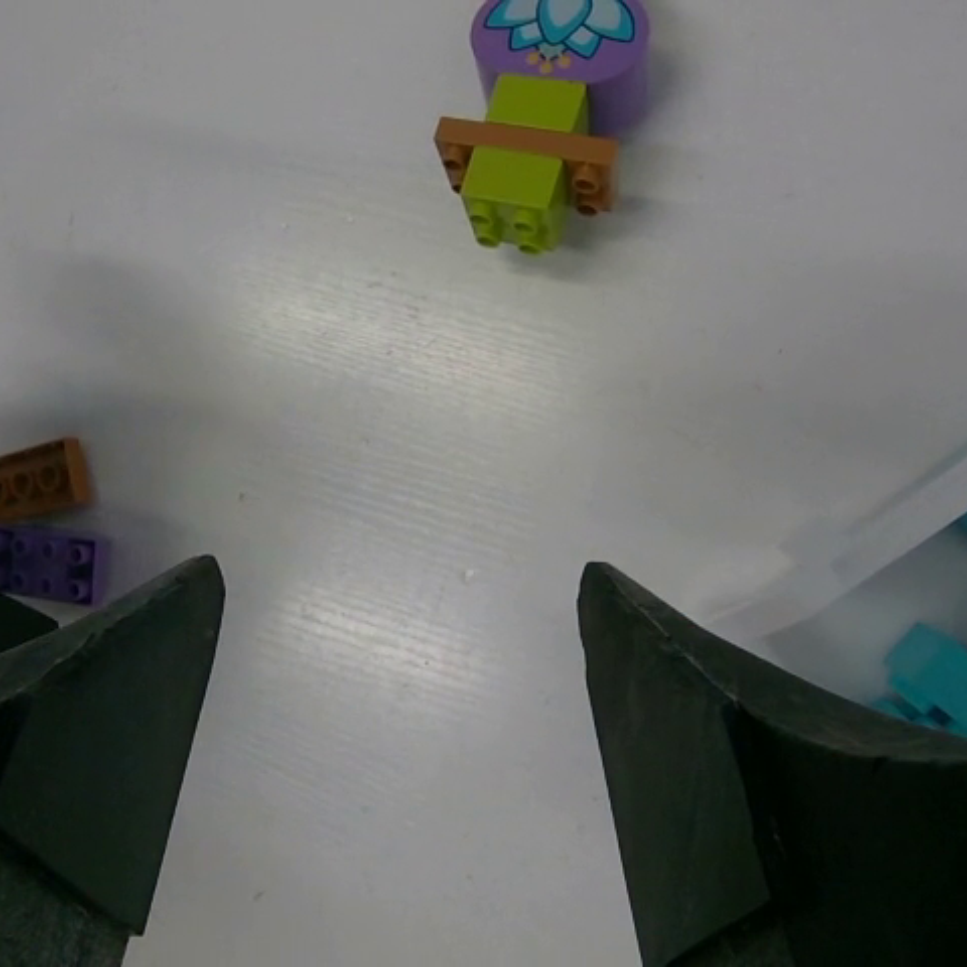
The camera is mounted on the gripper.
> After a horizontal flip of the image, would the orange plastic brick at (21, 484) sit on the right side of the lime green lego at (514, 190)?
yes
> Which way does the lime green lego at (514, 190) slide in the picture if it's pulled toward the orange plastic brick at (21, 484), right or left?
left
